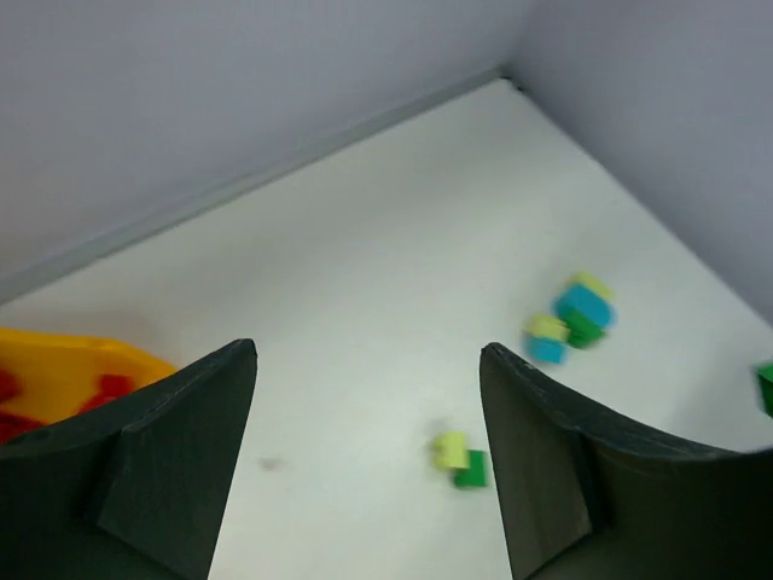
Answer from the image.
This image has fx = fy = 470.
> how far till the fingertips are even with the blue brick seen at x=577, y=299
0.26 metres
> Compared with the jaws, is the blue brick seen at x=577, y=299 on the left or the right?
right
